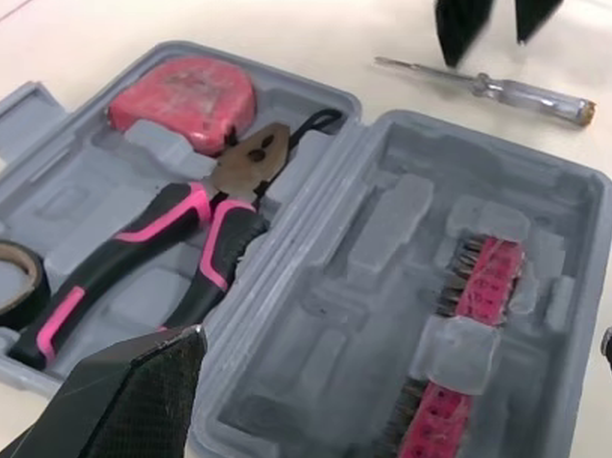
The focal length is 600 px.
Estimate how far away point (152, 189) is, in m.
0.26
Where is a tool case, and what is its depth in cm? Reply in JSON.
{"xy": [325, 322], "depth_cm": 23.0}
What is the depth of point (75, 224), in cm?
25.1
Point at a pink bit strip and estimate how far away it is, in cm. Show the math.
Position in the image: (44, 337)
Edges: (42, 353), (74, 287)
Size in pixels = sqrt((74 - 42)^2 + (353 - 287)^2) = 73 px
True size: about 2.7 cm
Depth = focal length * true size / size in pixels = 600 * 2.7 / 73 = 22.2 cm
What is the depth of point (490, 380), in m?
0.22
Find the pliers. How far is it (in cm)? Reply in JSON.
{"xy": [224, 200], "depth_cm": 26.0}
